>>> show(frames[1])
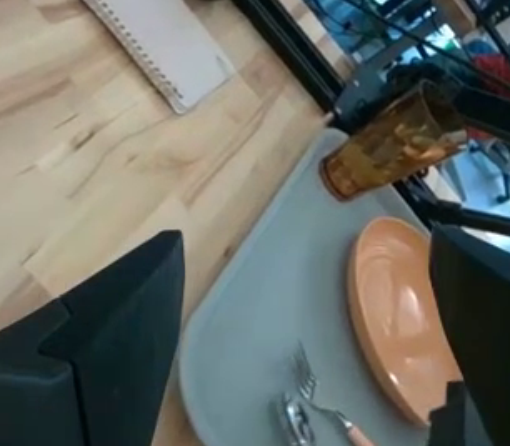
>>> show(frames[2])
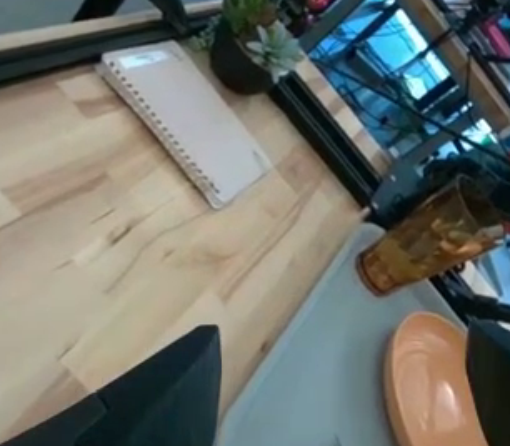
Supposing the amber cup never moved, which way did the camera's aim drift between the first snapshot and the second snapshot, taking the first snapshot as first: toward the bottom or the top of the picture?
the top
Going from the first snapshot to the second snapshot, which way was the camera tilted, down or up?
up
